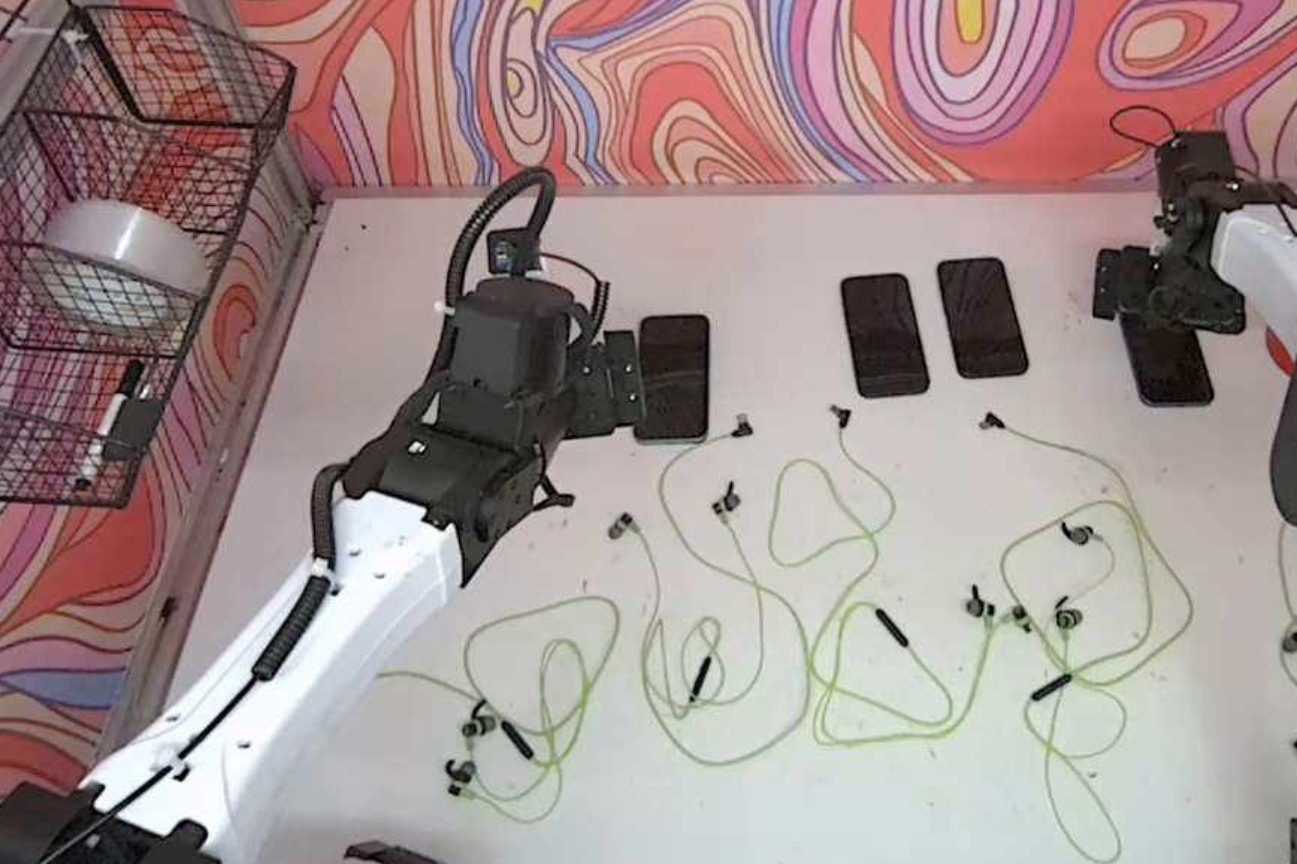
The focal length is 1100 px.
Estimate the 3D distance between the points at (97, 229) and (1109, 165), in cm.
98.5
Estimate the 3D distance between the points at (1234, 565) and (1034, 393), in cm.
23.2
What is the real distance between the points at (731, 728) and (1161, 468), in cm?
45.5
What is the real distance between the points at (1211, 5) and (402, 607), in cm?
94.9
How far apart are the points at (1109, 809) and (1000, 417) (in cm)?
34.9
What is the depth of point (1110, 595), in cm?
91.7
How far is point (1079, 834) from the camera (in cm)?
81.3
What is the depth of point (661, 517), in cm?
97.5
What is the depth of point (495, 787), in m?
0.835
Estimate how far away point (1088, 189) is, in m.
1.243
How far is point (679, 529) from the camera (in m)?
0.966
